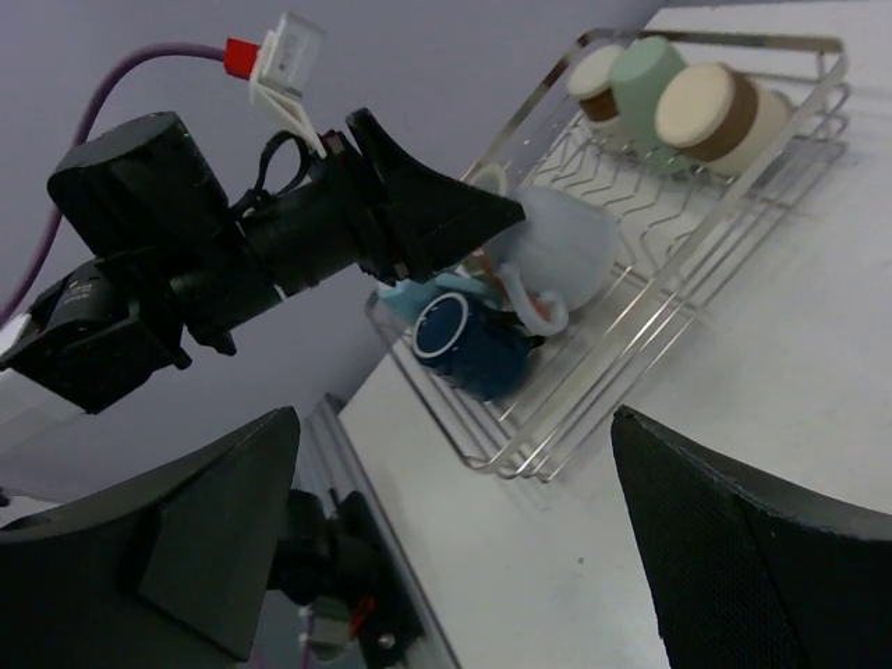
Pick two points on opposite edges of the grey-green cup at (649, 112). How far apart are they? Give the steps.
True size ≈ 11.5 cm
Endpoints: (646, 38), (653, 170)
Size in pixels = √((653 − 646)² + (170 − 38)²) = 132 px
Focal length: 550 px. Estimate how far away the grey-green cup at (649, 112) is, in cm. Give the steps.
Depth = focal length × true size ÷ size in pixels = 550 × 11.5 ÷ 132 = 47.9 cm
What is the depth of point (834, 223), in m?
0.43
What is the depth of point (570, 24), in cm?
71.6
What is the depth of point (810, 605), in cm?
6.5
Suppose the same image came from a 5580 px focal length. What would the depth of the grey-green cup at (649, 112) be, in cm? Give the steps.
Depth = focal length × true size ÷ size in pixels = 5580 × 11.5 ÷ 132 = 486.1 cm
